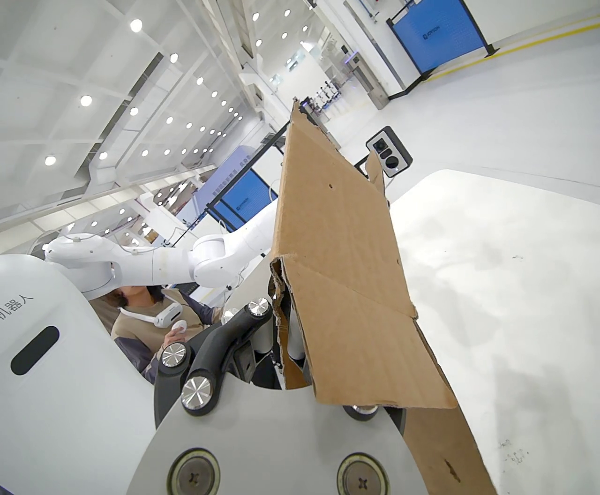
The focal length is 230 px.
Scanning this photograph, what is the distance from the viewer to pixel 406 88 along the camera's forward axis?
3533 mm

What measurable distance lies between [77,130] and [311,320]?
15.518ft

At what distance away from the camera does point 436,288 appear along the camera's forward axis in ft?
1.275

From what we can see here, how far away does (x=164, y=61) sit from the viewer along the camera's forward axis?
3519 mm

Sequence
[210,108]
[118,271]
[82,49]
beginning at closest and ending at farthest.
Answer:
[118,271] < [82,49] < [210,108]

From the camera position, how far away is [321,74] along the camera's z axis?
4.593 m

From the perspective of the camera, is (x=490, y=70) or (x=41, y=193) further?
(x=41, y=193)

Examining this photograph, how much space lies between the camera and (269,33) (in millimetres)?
4545

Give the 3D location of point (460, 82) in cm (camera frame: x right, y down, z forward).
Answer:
(211.3, -190.1, 238.1)

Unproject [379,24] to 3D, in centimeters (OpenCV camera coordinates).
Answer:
(154.3, -344.5, 319.5)

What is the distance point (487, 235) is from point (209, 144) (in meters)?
6.020

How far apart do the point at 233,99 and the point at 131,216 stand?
3.606 meters

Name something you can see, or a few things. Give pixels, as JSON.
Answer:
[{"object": "cardboard wall", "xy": [338, 263]}]

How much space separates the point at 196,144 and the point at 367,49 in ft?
13.450

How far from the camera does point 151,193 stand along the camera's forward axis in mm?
4870

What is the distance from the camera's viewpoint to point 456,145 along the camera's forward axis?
1736 millimetres

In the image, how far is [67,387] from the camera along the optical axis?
0.895ft

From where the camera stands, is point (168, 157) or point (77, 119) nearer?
point (77, 119)
